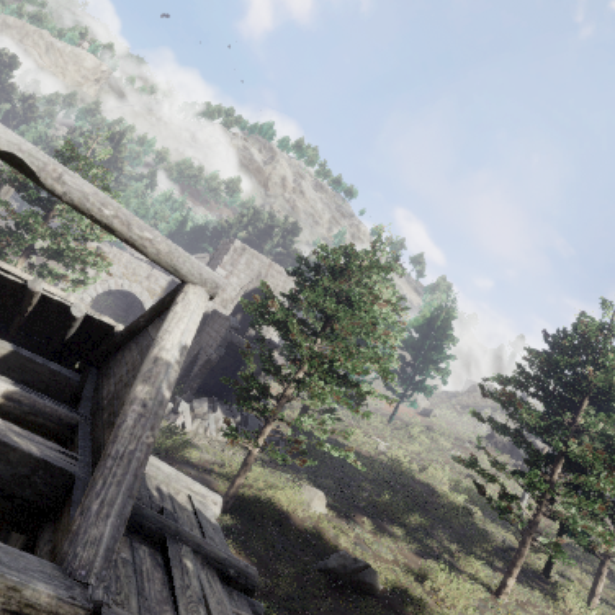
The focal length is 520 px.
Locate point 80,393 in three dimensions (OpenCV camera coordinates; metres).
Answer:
(-4.14, 1.51, 10.48)

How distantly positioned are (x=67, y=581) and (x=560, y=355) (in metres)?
18.1

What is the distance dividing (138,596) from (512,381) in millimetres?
17650

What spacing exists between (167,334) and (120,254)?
94.4 ft

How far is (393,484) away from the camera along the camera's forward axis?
89.9 ft

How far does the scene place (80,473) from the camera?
645 centimetres

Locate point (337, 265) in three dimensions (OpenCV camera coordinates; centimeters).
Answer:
(101, -139, 1657)

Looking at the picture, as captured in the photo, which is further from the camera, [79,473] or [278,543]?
[278,543]

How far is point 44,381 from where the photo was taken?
10095 mm

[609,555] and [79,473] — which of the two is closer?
[79,473]

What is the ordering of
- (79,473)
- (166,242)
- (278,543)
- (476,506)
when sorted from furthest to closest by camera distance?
(476,506) → (278,543) → (166,242) → (79,473)

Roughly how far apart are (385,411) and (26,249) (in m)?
36.6

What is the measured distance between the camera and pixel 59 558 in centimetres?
474

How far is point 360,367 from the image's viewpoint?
49.5 feet

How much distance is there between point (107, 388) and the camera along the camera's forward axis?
364 inches

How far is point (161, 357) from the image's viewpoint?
7.11m

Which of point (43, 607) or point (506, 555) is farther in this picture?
point (506, 555)

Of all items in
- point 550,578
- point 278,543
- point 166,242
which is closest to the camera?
point 166,242

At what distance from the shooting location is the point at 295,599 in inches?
557

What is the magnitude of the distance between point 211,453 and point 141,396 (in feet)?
52.0

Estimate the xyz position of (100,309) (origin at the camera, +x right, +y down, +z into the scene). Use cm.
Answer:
(-1759, -13, 4753)

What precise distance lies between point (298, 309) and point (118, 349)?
624 inches

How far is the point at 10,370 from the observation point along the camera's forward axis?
9917 millimetres
